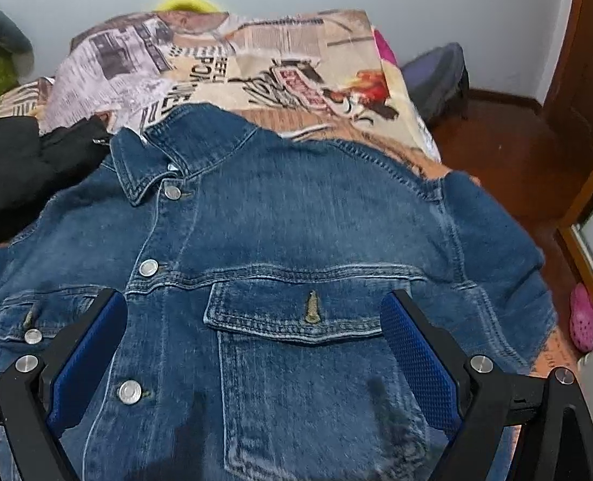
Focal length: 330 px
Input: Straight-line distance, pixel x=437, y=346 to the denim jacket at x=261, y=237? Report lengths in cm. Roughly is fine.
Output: 19 cm.
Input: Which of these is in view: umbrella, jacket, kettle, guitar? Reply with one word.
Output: Jacket
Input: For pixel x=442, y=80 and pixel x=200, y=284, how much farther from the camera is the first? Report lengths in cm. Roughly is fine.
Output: 100 cm.
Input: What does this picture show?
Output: A blue denim jacket is laid out on a bed with a newsprint-pattern cover, with a gripper's two jaws reaching in from the bottom of the view.
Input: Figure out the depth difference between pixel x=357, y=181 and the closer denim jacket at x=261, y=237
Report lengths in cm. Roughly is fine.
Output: 4 cm.
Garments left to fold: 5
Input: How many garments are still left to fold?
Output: 5 garments
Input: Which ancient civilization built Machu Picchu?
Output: Machu Picchu was built by the Inca.
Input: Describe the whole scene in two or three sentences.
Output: A blue denim garment with metal buttons and chest pockets is spread out on a bed whose cover is printed with newspaper-style text and pictures. Dark fabric lies to the left, and a grey bag stands behind on a reddish-brown floor near a pale wall. Two black gripper jaws with blue pads show in the lower part of the view.
